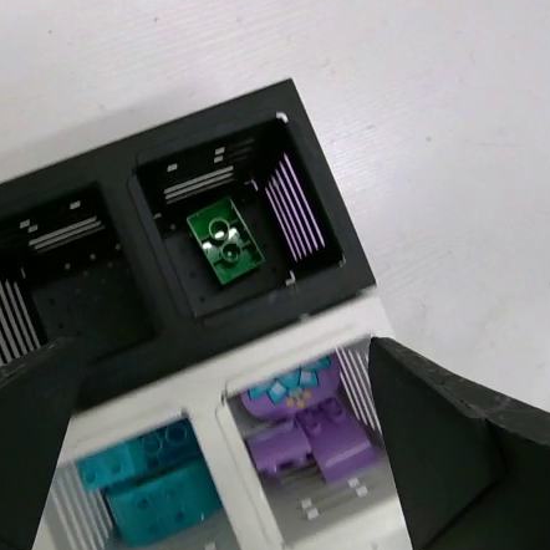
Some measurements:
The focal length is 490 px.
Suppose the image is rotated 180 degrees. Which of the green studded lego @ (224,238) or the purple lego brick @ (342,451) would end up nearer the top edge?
the purple lego brick
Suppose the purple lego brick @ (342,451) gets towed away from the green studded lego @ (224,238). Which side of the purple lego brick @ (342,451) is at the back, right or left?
left
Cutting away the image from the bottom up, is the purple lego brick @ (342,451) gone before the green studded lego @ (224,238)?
yes
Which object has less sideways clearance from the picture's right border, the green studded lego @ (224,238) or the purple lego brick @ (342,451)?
the purple lego brick
